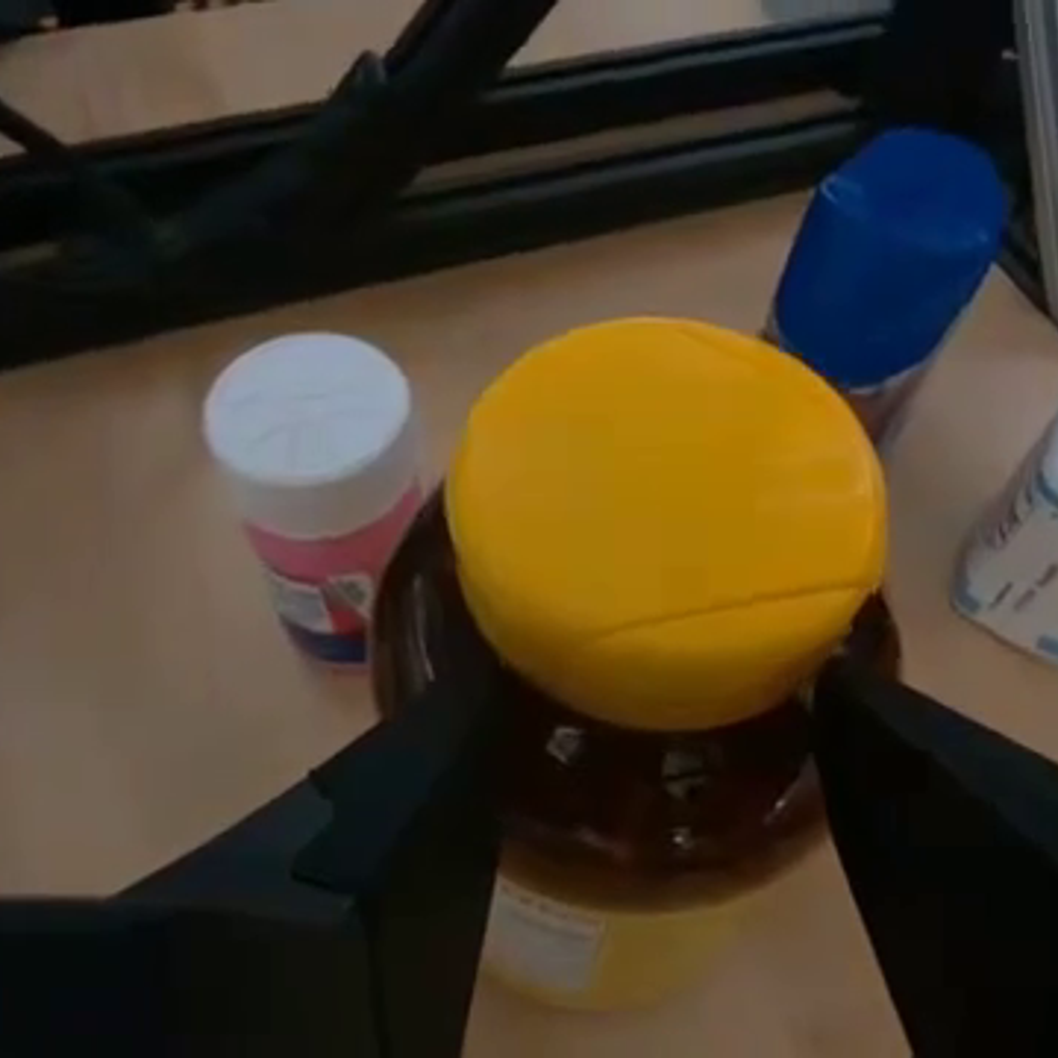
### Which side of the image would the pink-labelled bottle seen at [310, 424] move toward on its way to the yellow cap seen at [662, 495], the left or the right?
right

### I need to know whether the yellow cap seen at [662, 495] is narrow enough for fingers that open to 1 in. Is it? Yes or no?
no

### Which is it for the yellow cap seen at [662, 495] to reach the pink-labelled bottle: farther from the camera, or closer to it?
farther

